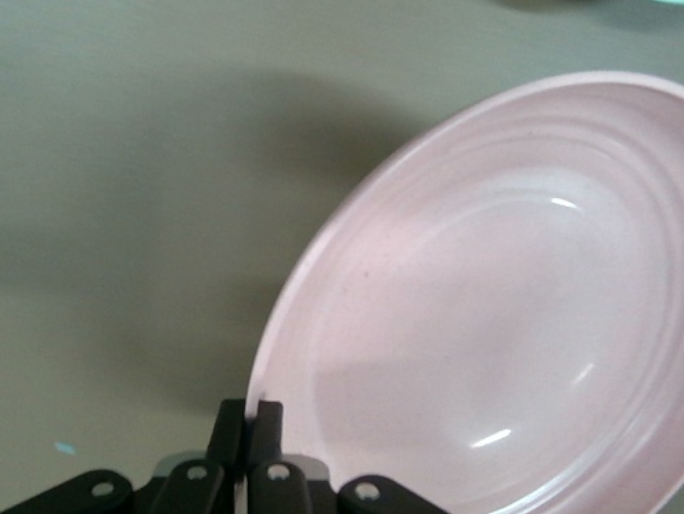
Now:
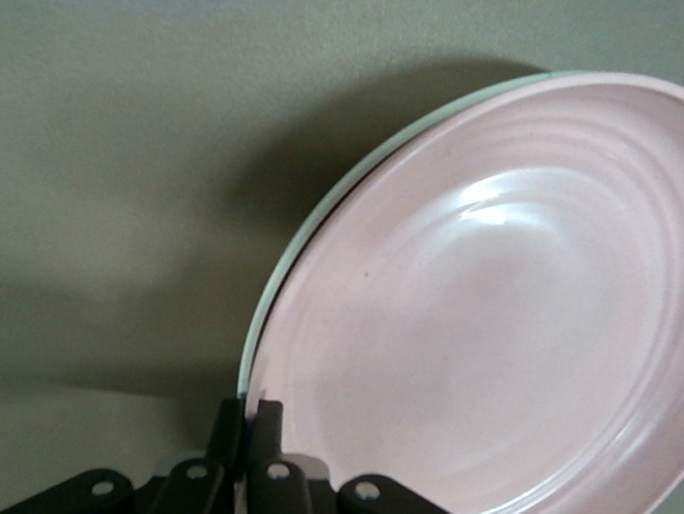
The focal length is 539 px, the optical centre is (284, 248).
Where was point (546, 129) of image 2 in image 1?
moved
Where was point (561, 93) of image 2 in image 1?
moved
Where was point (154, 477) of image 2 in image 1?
on the gripper
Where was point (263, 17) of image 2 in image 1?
hidden
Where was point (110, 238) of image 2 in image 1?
hidden
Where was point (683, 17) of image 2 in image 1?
out of view
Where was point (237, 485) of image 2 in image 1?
on the gripper
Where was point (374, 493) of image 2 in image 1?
on the gripper
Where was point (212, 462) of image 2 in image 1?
on the gripper
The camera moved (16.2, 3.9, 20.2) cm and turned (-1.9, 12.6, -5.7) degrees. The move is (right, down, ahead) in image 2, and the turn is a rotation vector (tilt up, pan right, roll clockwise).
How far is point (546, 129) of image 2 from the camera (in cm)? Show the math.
Same point in image 1: it moved, so can't triangulate
Estimated depth ≈ 15.4 cm
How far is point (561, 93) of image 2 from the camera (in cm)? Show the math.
Same point in image 1: it moved, so can't triangulate
Estimated depth ≈ 14.6 cm
